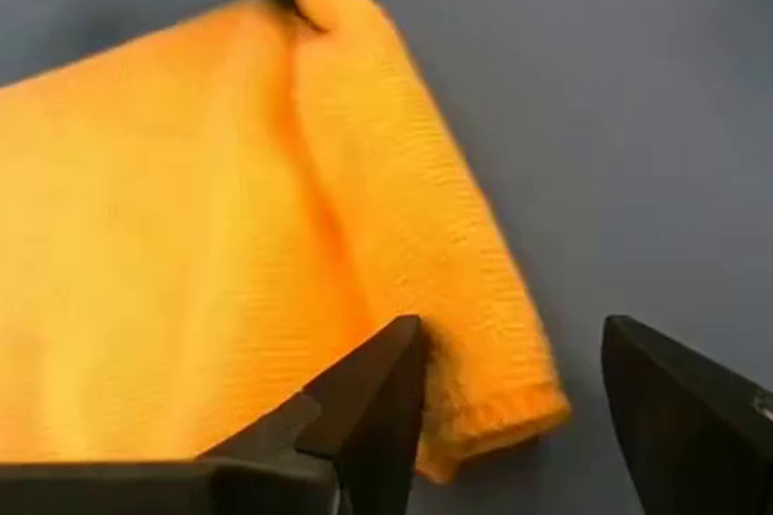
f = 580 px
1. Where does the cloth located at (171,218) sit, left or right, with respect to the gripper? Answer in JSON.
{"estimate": "left"}
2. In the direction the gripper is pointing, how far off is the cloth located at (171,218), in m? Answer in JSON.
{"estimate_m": 0.051}
